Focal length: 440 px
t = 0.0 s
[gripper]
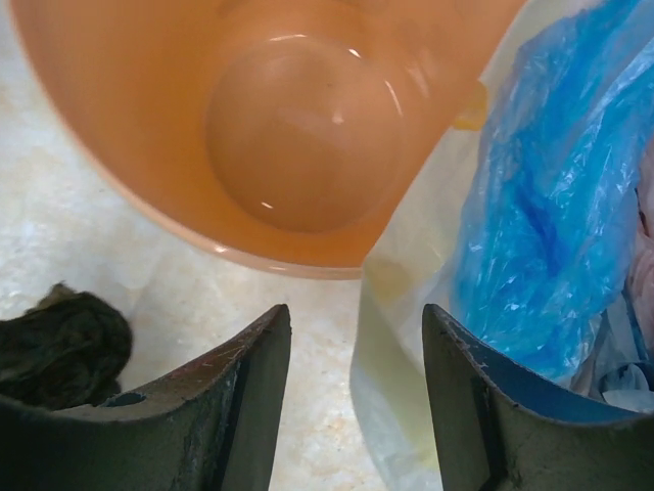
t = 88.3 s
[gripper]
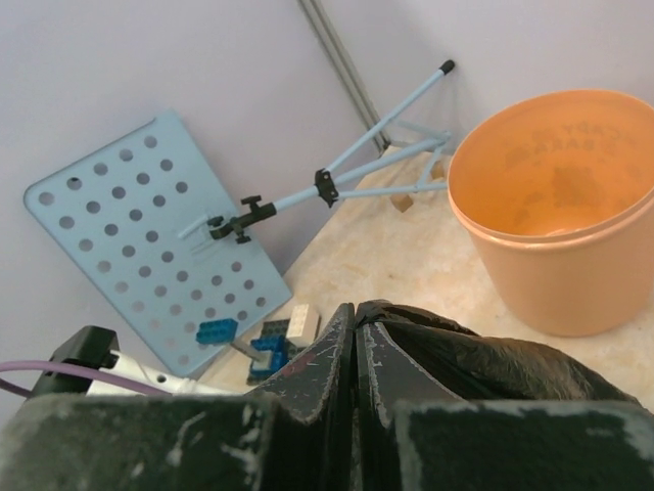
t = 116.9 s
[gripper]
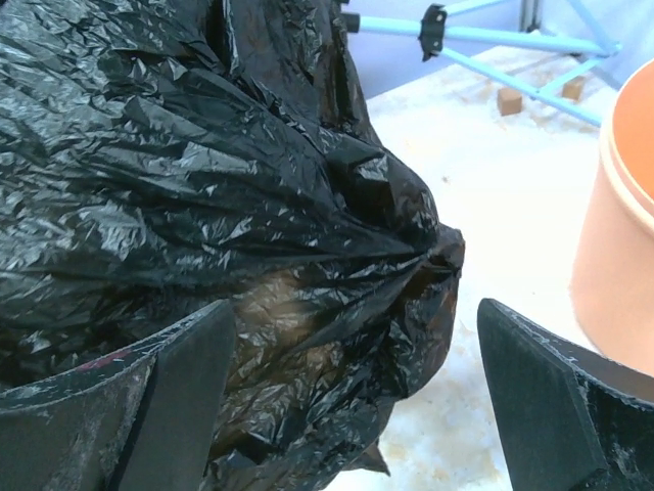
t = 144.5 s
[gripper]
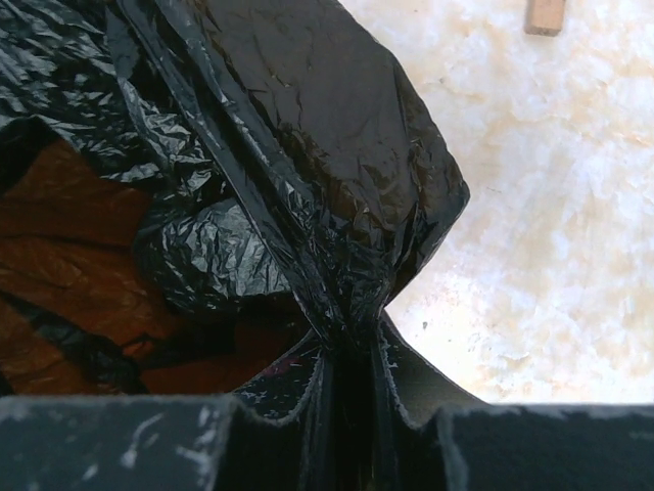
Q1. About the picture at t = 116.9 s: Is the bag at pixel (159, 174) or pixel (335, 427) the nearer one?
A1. the bag at pixel (159, 174)

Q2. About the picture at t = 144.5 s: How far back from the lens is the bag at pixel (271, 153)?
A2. approximately 0.111 meters

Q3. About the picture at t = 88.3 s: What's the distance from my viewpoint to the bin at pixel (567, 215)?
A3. approximately 0.651 meters

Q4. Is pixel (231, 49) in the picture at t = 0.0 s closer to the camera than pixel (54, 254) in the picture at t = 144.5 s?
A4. no

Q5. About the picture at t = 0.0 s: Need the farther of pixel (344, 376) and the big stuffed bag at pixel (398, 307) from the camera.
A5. pixel (344, 376)

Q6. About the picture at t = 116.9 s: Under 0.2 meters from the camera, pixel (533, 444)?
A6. yes

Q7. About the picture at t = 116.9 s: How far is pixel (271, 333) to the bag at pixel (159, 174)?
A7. approximately 0.075 meters

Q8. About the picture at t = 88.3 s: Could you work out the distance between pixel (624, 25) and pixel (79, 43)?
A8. approximately 0.756 meters

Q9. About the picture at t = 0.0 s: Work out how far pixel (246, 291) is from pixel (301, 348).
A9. approximately 0.071 meters

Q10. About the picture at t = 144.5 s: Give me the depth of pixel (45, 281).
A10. approximately 0.272 meters

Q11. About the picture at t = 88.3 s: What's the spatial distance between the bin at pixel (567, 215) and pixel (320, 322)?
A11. approximately 0.461 meters

